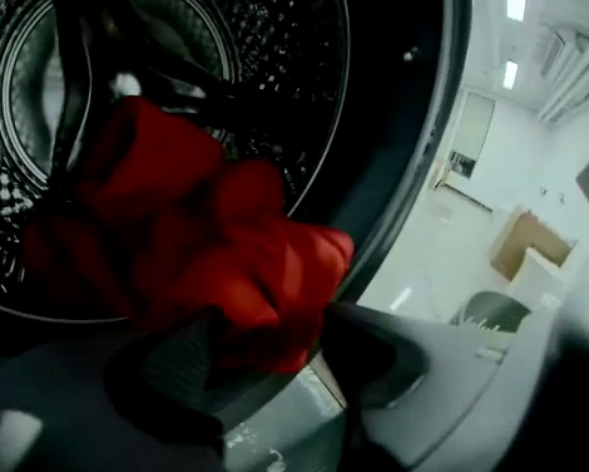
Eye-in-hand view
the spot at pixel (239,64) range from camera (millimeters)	322
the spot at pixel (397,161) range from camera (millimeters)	149
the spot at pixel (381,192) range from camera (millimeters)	162
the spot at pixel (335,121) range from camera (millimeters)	177
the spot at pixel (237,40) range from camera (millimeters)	276
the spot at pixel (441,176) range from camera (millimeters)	3389
